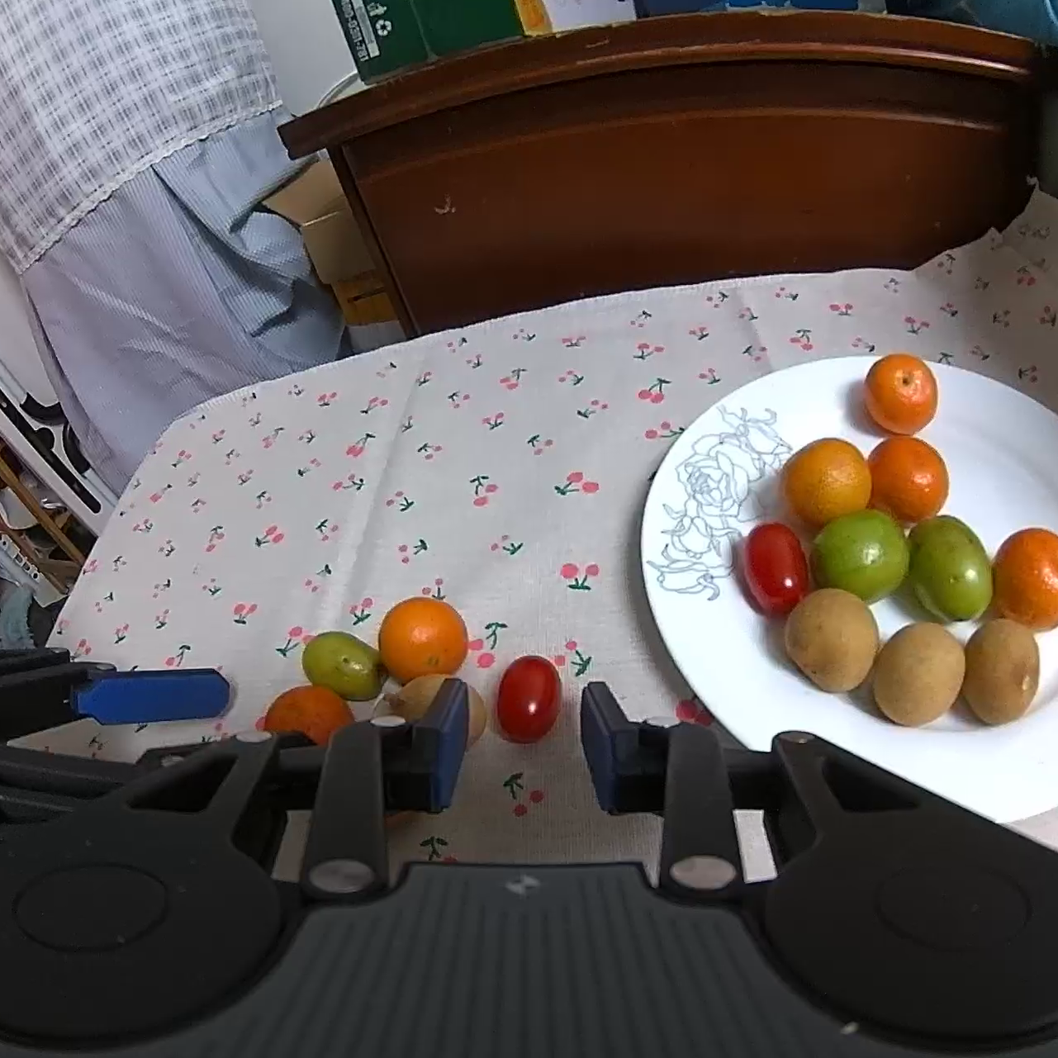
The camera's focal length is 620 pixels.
How far away does the cherry tomato @ (531,686) sit from the point where this was shot in cm? Digits only. -> 18.4
From this photo, how wide is the cherry tomato @ (531,686) in cm? Digits only. -> 1.9
What's the range from the camera to the white plate @ (1022,470) in cm? Digits only. -> 18.8
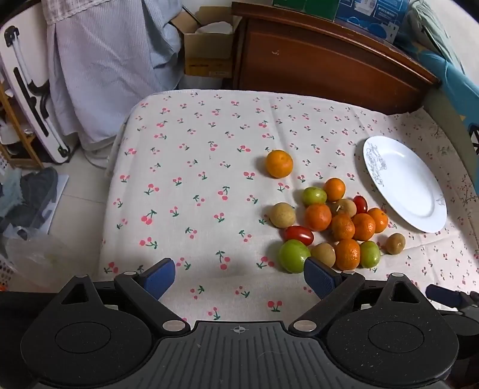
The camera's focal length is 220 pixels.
How far away does the white plate @ (403,179) sit from the point where this was shot in cm? Digits only. -> 31.5
From this photo, how wide is the orange @ (278,159) in cm? Digits only. -> 3.4
What's the range from the camera to the green fruit @ (293,253) in cm? Digits only. -> 19.9
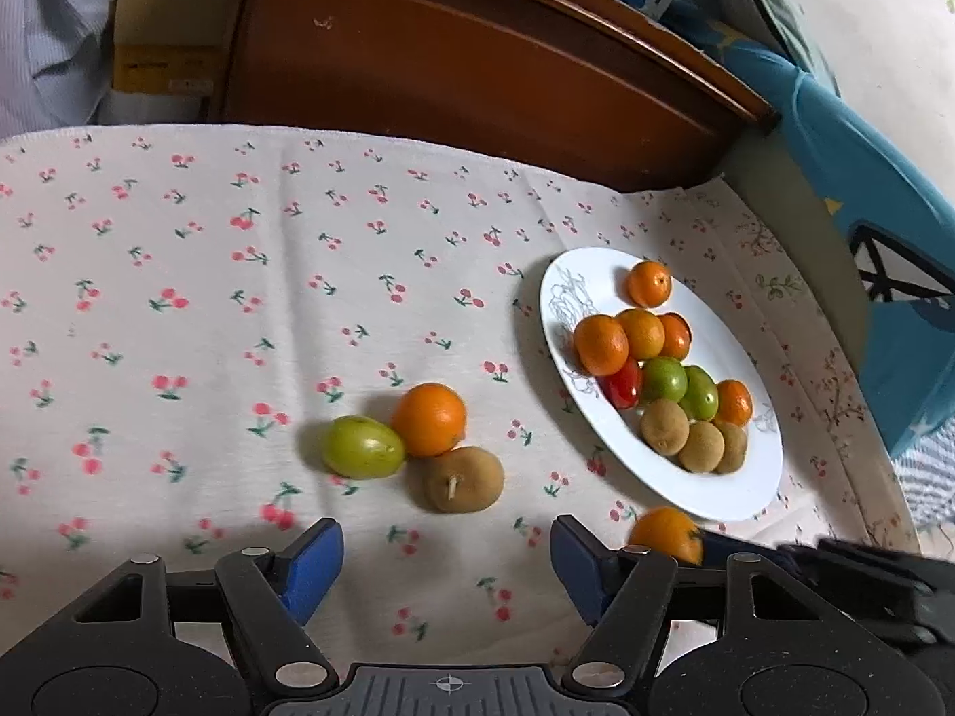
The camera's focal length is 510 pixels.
How far away does the white plate @ (584,280) sit from the point where this was shot in cm? Digits only. -> 31.3
From this photo, how wide is the green fruit @ (357,446) in cm? Digits only. -> 3.0
What's the range from the camera to the green fruit @ (357,446) in cm? Digits only. -> 17.9
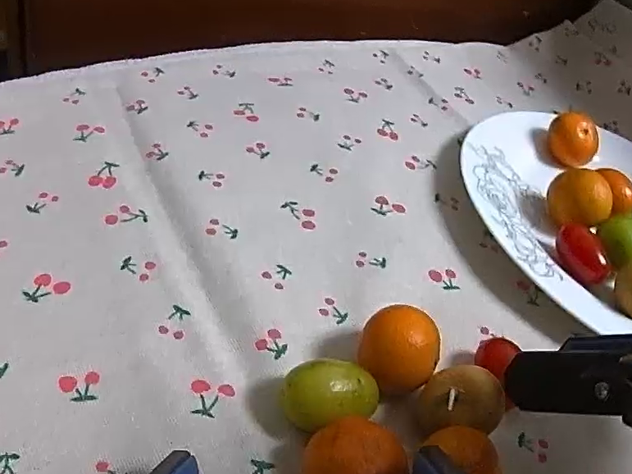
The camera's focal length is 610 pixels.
How far away does the small red tomato @ (580,253) sit from the point where this was shot in cm? Digits only. -> 26.0
What's the range from the camera to the orange @ (398,342) in cm? Digits only. -> 19.8
